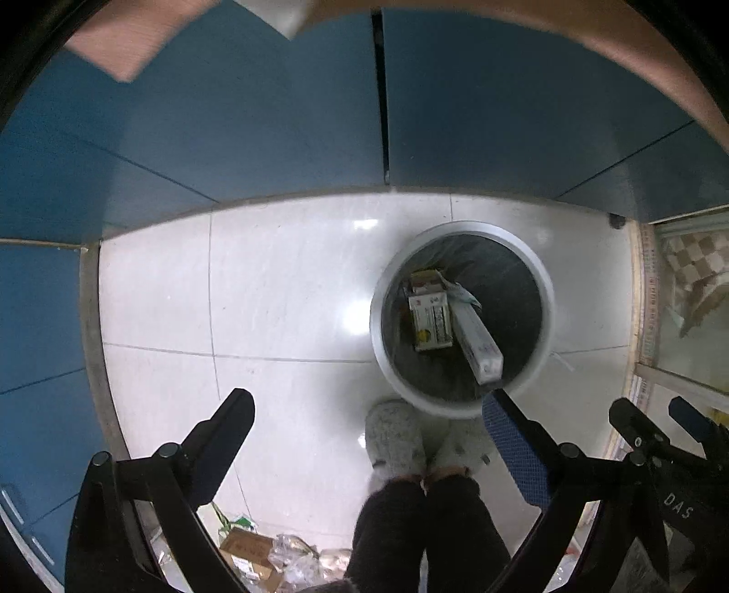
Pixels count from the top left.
Question: What's the camera's distance to the spot at pixel (478, 157) in mm?
Answer: 342 millimetres, roughly.

Question: How far from the spot at pixel (266, 237) is the spot at pixel (478, 157) in mm?
Answer: Somewhere around 498 millimetres.

Question: Please tell me the depth of the spot at pixel (266, 237) as seen from the camera. Answer in mm.
Answer: About 628 millimetres.

